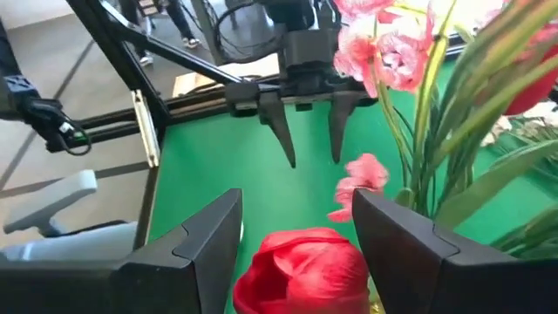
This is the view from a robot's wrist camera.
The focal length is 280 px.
Need depth of point x=437, y=19 from the camera. Use metres. 0.126
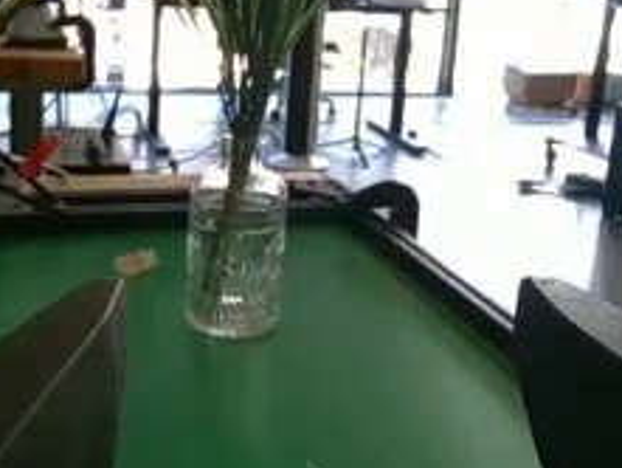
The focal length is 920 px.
Need depth of point x=471, y=12 from the camera. Use metres. 5.279
